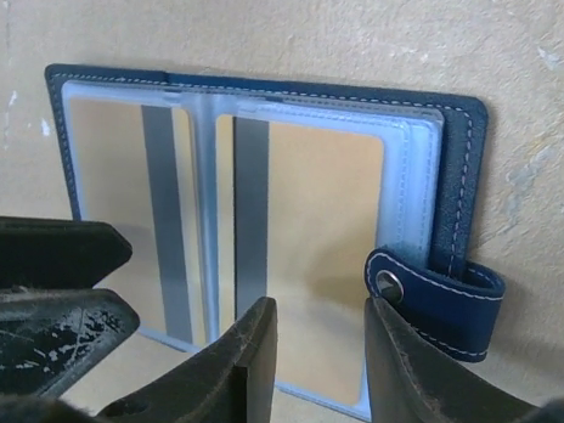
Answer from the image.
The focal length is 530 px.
(1) How far do the fingertips need to slide left or right to match up with the card holder at (x=257, y=179)? [centimetres] Answer in a sentence.
Solution: The left-right offset of the card holder at (x=257, y=179) with respect to the end effector is 2.0 cm to the left.
(2) In the approach direction, what's the distance between the fingertips and the card holder at (x=257, y=179)? [centimetres] Answer in a sentence.
Solution: Moving straight along its axis, the tool tip reaches the level of the card holder at (x=257, y=179) after 3.8 cm.
